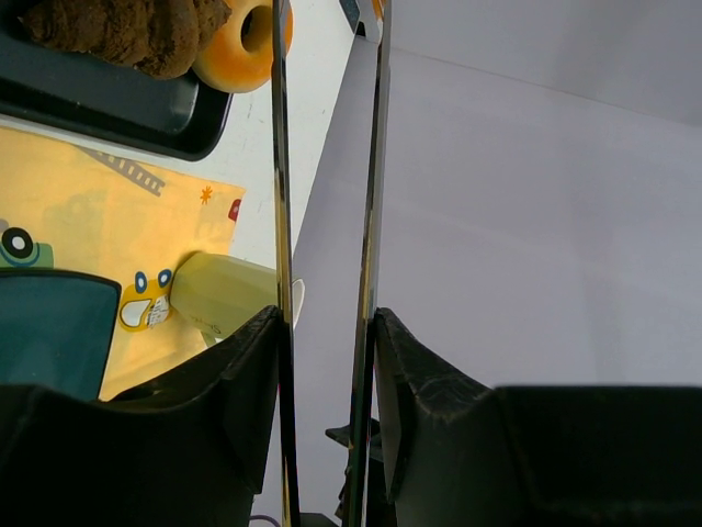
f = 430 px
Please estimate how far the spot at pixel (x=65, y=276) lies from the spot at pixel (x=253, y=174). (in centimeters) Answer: That's roughly 27.4 cm.
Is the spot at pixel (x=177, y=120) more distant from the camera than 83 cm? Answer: no
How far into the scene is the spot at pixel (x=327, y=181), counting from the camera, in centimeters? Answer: The camera is 77.7 cm from the spot at pixel (x=327, y=181).
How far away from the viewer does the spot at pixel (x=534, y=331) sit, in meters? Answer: Roughly 0.727 m.
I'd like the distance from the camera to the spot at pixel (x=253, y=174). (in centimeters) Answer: The depth is 49.7 cm.
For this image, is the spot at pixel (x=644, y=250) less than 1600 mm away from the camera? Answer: yes
